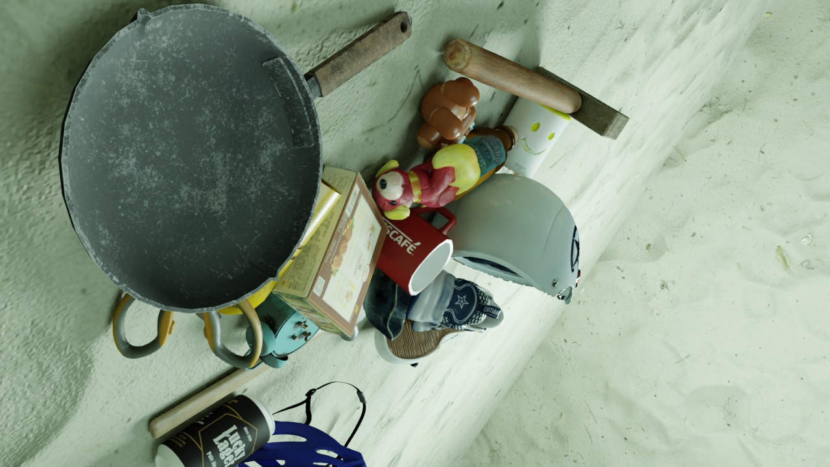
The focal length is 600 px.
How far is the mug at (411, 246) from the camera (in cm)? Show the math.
Edge pixels: (416, 207), (416, 294)
True span ≈ 11.2 cm
Span in the image = 294 - 207 = 87 px
Distance from the camera = focal length * true span / span in the image = 600 * 11.2 / 87 = 77.2 cm
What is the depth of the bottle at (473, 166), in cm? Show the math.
Edge pixels: (434, 170), (512, 128)
True span ≈ 12.0 cm
Span in the image = sqrt((512 - 434)^2 + (170 - 128)^2) = 89 px
Distance from the camera = focal length * true span / span in the image = 600 * 12.0 / 89 = 80.9 cm
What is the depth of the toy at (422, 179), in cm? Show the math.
Edge pixels: (373, 197), (479, 163)
True span ≈ 13.1 cm
Span in the image = sqrt((479 - 373)^2 + (197 - 163)^2) = 111 px
Distance from the camera = focal length * true span / span in the image = 600 * 13.1 / 111 = 70.8 cm
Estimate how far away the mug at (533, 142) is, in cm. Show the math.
Edge pixels: (546, 106), (509, 169)
True span ≈ 11.0 cm
Span in the image = sqrt((546 - 509)^2 + (169 - 106)^2) = 73 px
Distance from the camera = focal length * true span / span in the image = 600 * 11.0 / 73 = 90.4 cm
